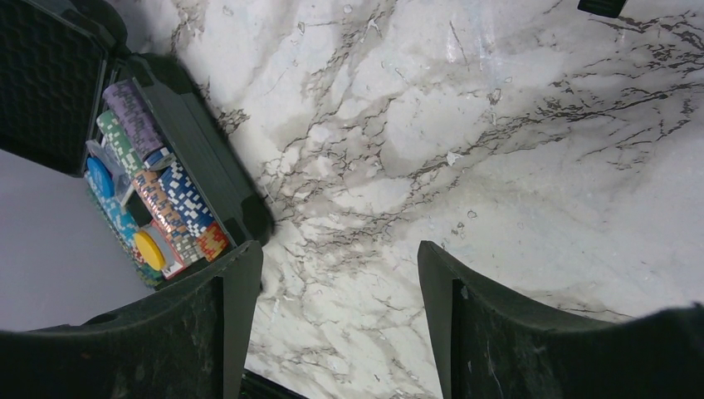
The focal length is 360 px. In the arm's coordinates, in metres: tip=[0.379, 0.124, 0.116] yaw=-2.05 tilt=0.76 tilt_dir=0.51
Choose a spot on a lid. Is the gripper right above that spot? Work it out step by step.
Lid: at (62, 35)
Where the gripper would land: (449, 171)
Gap right in the image ~ -0.313 m
Gap up in the image ~ 0.074 m
Image right, in the arm's axes = (cos(yaw), sin(yaw)) = (cos(-2.05), sin(-2.05)) = (-0.461, -0.887)
Image up, in the arm's axes = (-sin(yaw), cos(yaw)) = (0.887, -0.461)
Move = gap right * image right + gap up * image up = -0.313 * (-0.461, -0.887) + 0.074 * (0.887, -0.461) = (0.210, 0.244) m
New position = tip + move = (0.379, 0.124) + (0.210, 0.244) = (0.589, 0.368) m
Length of the move = sqrt(0.210**2 + 0.244**2) = 0.322 m
Lined up (within 0.02 m)? 0.322 >= 0.02, so no
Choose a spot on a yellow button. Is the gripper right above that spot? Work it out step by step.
Yellow button: at (148, 247)
Where the gripper would land: (449, 171)
Gap right in the image ~ -0.310 m
Gap up in the image ~ -0.144 m
Image right, in the arm's axes = (cos(yaw), sin(yaw)) = (cos(-2.05), sin(-2.05)) = (-0.461, -0.887)
Image up, in the arm's axes = (-sin(yaw), cos(yaw)) = (0.887, -0.461)
Move = gap right * image right + gap up * image up = -0.310 * (-0.461, -0.887) + (-0.144) * (0.887, -0.461) = (0.015, 0.341) m
New position = tip + move = (0.379, 0.124) + (0.015, 0.341) = (0.394, 0.465) m
Length of the move = sqrt(0.015**2 + 0.341**2) = 0.341 m
Lined up (within 0.02 m)? 0.341 >= 0.02, so no
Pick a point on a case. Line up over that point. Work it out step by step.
Case: at (66, 56)
Where the gripper would land: (449, 171)
Gap right in the image ~ -0.331 m
Gap up in the image ~ 0.057 m
Image right, in the arm's axes = (cos(yaw), sin(yaw)) = (cos(-2.05), sin(-2.05)) = (-0.461, -0.887)
Image up, in the arm's axes = (-sin(yaw), cos(yaw)) = (0.887, -0.461)
Move = gap right * image right + gap up * image up = -0.331 * (-0.461, -0.887) + 0.057 * (0.887, -0.461) = (0.203, 0.267) m
New position = tip + move = (0.379, 0.124) + (0.203, 0.267) = (0.582, 0.391) m
Length of the move = sqrt(0.203**2 + 0.267**2) = 0.335 m
Lined up before the move (within 0.02 m)? 0.335 >= 0.02, so no
